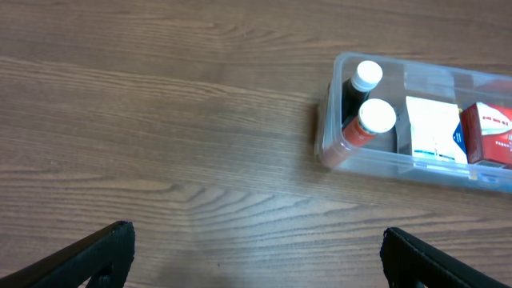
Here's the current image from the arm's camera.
Figure out the distance from the fingertips to the red box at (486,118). 15.8 inches.
Compute the x-y correction (tool frame, no approach) needed to point the gripper at the dark white-capped bottle. Right by 4.7 inches, then up by 0.4 inches.
What's the along-axis gap between the gripper tips and the dark white-capped bottle? 8.6 inches.
